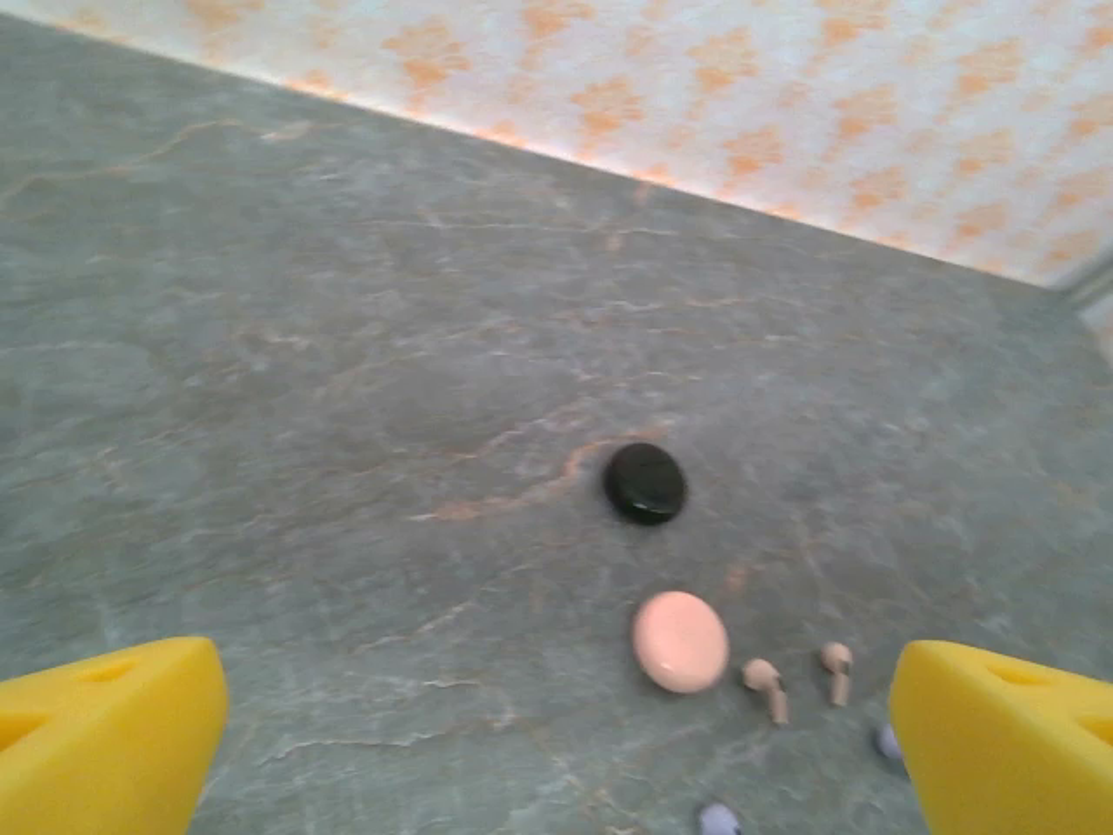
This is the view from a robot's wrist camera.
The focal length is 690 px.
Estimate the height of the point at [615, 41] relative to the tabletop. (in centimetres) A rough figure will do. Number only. 9
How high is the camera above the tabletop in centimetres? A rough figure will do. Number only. 31
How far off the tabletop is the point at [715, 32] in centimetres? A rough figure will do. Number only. 12
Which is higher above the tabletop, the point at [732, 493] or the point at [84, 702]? point at [84, 702]
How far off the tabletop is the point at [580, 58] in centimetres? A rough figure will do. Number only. 7
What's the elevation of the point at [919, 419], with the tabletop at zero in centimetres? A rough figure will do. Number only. 0
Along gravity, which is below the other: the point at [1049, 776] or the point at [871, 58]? point at [871, 58]
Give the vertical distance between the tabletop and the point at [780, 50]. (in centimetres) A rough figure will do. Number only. 12
